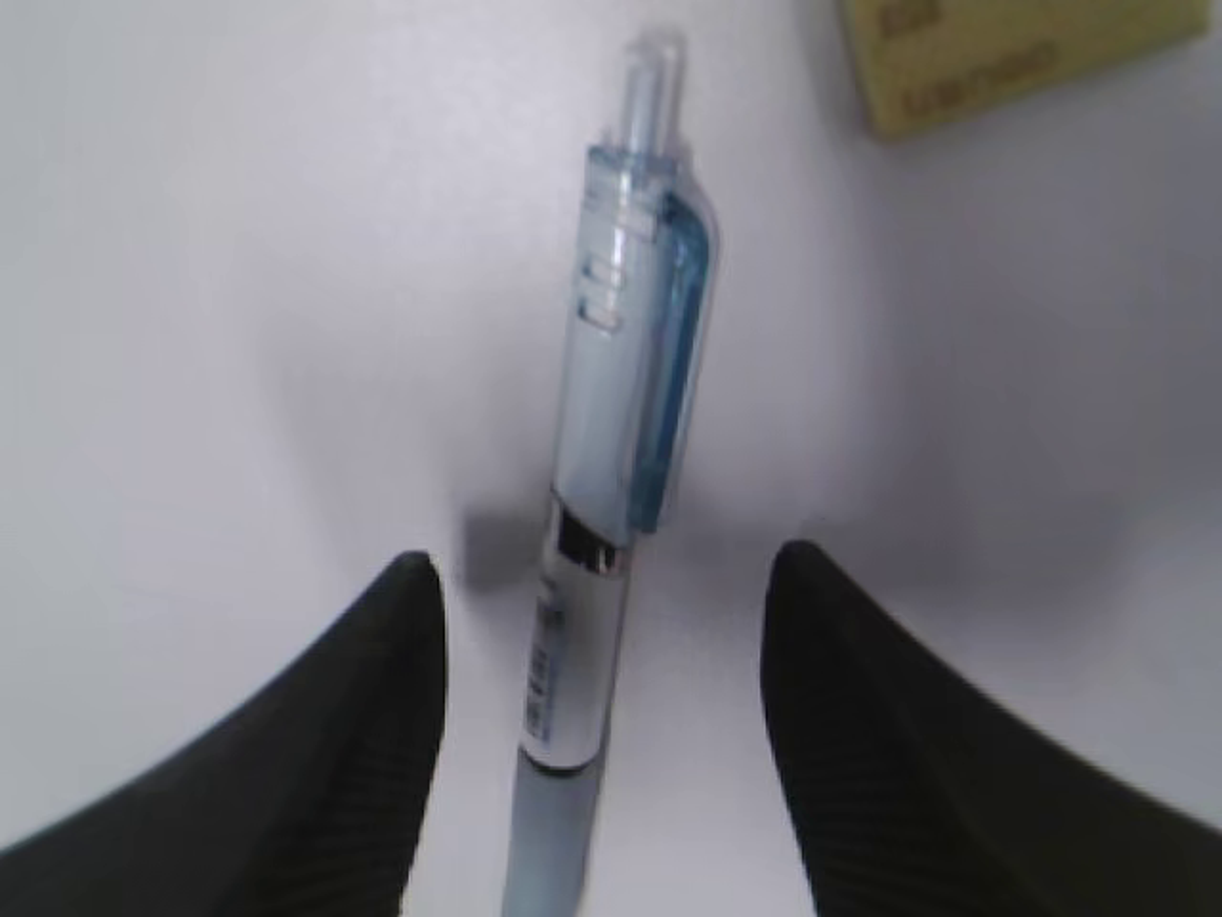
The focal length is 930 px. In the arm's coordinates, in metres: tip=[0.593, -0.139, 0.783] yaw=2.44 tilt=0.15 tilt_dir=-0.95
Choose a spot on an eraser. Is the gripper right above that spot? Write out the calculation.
Eraser: at (940, 62)
Spot straight below the gripper: (605, 620)
Offset right in the picture: about 0.033 m
Offset up in the picture: about 0.067 m
Picture right, in the arm's axes = (cos(yaw), sin(yaw)) = (cos(2.44), sin(2.44)) = (-0.764, 0.645)
Picture up, in the arm's axes = (-sin(yaw), cos(yaw)) = (-0.645, -0.764)
Move = offset right * picture right + offset up * picture up = 0.033 * (-0.764, 0.645) + 0.067 * (-0.645, -0.764) = (-0.068, -0.030) m
New position = tip + move = (0.593, -0.139) + (-0.068, -0.030) = (0.525, -0.169) m
Length of the move = sqrt((-0.068)^2 + (-0.030)^2) = 0.074 m
Lined up (within 0.02 m)? 0.074 >= 0.02, so no
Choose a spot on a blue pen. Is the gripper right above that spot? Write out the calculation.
Blue pen: at (646, 243)
Spot straight below the gripper: (605, 620)
Offset right in the picture: about 0.004 m
Offset up in the picture: about 0.048 m
Picture right, in the arm's axes = (cos(yaw), sin(yaw)) = (cos(2.44), sin(2.44)) = (-0.764, 0.645)
Picture up, in the arm's axes = (-sin(yaw), cos(yaw)) = (-0.645, -0.764)
Move = offset right * picture right + offset up * picture up = 0.004 * (-0.764, 0.645) + 0.048 * (-0.645, -0.764) = (-0.034, -0.034) m
New position = tip + move = (0.593, -0.139) + (-0.034, -0.034) = (0.559, -0.173) m
Length of the move = sqrt((-0.034)^2 + (-0.034)^2) = 0.048 m
Lined up (within 0.02 m)? 0.048 >= 0.02, so no
